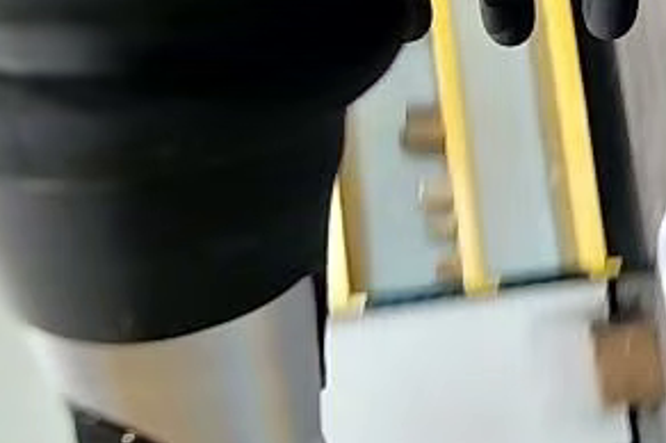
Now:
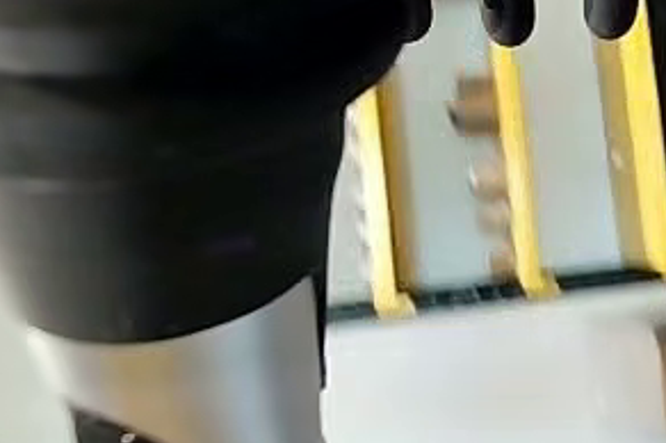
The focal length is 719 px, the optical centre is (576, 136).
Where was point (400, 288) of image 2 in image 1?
[353, 291]
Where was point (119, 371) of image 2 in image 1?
on the gripper
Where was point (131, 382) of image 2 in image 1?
on the gripper
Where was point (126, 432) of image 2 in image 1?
on the gripper
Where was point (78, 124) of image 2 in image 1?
on the gripper
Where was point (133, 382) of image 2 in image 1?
on the gripper
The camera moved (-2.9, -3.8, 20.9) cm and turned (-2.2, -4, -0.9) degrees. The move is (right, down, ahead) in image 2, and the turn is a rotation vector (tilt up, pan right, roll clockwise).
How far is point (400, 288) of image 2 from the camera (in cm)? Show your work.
Same point in image 1: (353, 291)
Lens distortion: small
Corrected for the turn = (353, 291) rotated by (2.2, 4, 0.9) degrees = (406, 257)
Parallax in y = 257 − 288 = -31 px
Pixels from centre = 257 − 136 = 121 px
Depth = (focal length × move down − pixels from centre × move ahead) / parallax = (719 × (-3.8) − 121 × 20.9) / (-31) = (-2732.2 − 2528.9) / (-31) = -5261.1 / (-31) = 169.7 cm
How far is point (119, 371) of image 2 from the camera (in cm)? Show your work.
Same point in image 1: it moves with the camera, so can't triangulate
Depth ≈ 8.3 cm
